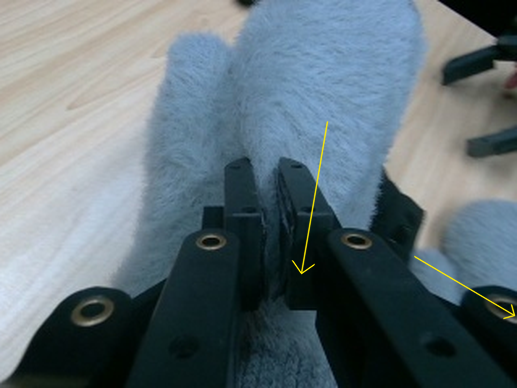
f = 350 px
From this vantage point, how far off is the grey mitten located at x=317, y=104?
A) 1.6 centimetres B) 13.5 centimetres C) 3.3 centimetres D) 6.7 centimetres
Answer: B) 13.5 centimetres
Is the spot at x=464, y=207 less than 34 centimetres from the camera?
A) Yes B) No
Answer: A) Yes
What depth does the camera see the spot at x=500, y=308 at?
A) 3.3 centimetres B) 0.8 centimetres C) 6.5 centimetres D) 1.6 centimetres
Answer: C) 6.5 centimetres
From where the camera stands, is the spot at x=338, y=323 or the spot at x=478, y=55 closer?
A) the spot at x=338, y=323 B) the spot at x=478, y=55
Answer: A) the spot at x=338, y=323
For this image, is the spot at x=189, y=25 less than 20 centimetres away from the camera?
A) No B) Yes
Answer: A) No
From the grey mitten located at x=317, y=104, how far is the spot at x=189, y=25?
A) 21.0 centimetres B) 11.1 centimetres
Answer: A) 21.0 centimetres
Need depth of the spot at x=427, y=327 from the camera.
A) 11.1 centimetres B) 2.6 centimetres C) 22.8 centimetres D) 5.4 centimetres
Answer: D) 5.4 centimetres
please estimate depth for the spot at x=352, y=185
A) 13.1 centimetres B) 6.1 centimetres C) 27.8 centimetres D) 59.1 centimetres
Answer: A) 13.1 centimetres
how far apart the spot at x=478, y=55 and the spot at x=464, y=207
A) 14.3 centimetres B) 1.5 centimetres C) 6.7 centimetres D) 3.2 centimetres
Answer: A) 14.3 centimetres
